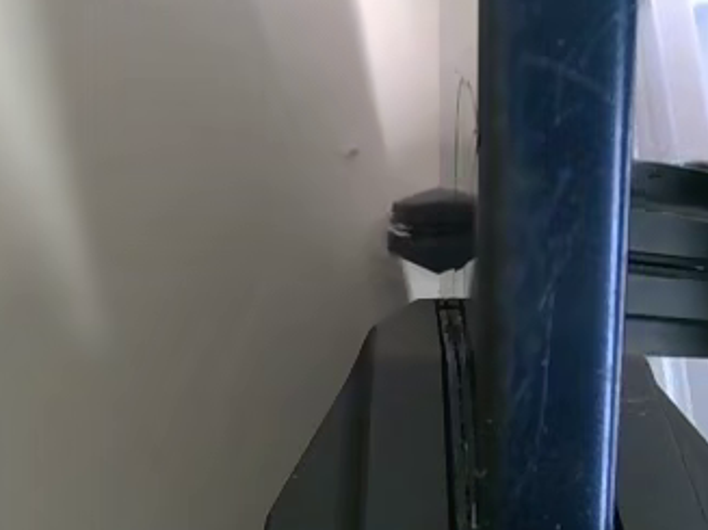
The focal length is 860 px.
> How much distance separates the camera from the spot at column 570, row 171?
(A) 3.3 cm
(B) 5.7 cm
(C) 2.0 cm
(D) 1.2 cm
(B) 5.7 cm
> How much distance separates the camera from the spot at column 256, row 206?
(A) 21.1 cm
(B) 11.4 cm
(B) 11.4 cm
> How much distance separates the camera from the spot at column 291, row 59?
(A) 12.5 cm
(B) 25.1 cm
(C) 50.3 cm
(D) 6.2 cm
(A) 12.5 cm
> How much distance separates the camera from the spot at column 392, row 63?
(A) 33.9 cm
(B) 9.9 cm
(C) 22.5 cm
(D) 15.0 cm
(D) 15.0 cm
> How much distance separates the camera from the spot at column 373, row 53?
(A) 29.8 cm
(B) 14.5 cm
(C) 20.8 cm
(B) 14.5 cm
